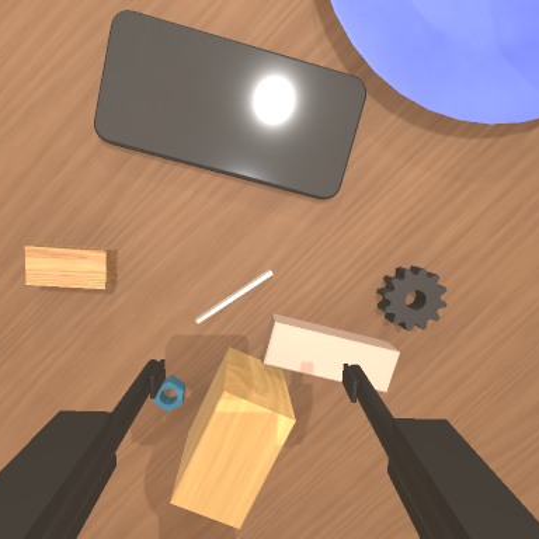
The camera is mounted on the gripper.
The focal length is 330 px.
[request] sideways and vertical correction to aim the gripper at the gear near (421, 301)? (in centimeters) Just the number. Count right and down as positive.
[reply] 11.4, -0.7
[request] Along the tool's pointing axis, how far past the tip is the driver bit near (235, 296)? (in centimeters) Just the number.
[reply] 8.5
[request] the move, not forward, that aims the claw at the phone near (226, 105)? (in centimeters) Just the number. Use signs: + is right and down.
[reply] -1.8, -13.2
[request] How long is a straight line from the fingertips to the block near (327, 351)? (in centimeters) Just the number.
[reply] 8.6
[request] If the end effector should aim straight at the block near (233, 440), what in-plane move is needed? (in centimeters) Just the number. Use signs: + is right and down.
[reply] -1.1, 5.2
